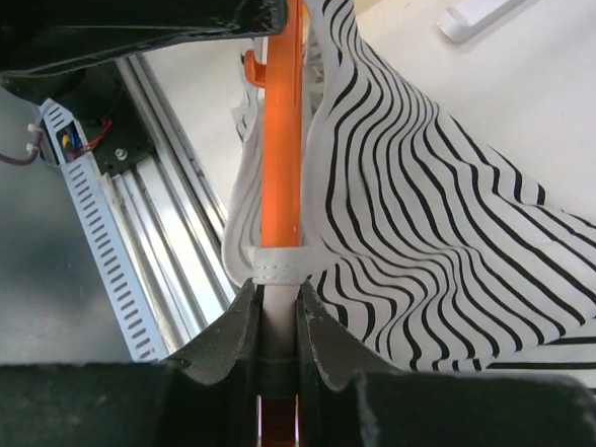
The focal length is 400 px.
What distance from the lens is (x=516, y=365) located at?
315 mm

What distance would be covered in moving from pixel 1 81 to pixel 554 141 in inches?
19.84

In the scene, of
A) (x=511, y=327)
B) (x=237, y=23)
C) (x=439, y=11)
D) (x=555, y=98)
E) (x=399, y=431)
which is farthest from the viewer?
(x=439, y=11)

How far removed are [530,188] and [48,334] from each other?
1.656 ft

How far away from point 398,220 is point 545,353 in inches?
6.14

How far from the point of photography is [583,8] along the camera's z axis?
376 millimetres

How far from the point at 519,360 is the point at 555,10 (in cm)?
32.5

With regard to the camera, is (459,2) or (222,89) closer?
(459,2)

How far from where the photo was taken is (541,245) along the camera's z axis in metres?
0.323

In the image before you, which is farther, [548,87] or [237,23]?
[548,87]

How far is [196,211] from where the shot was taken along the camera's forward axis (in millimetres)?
421

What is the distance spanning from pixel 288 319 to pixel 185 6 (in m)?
0.087

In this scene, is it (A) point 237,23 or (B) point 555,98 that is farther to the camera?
(B) point 555,98

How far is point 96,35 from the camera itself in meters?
0.108

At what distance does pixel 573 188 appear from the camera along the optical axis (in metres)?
0.341

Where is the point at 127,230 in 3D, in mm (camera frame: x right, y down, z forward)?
(-188, 8, 432)

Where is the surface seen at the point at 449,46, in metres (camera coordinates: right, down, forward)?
(0.151, -0.177, 0.399)

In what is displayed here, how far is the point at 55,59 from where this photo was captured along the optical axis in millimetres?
110

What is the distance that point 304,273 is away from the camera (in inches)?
4.63

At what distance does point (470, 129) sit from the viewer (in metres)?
0.374

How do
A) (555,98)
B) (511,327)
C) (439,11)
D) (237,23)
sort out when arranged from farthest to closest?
(439,11) → (555,98) → (511,327) → (237,23)

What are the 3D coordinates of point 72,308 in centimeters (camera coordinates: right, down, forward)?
(-24.7, 9.3, 42.4)

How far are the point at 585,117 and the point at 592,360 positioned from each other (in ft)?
0.678
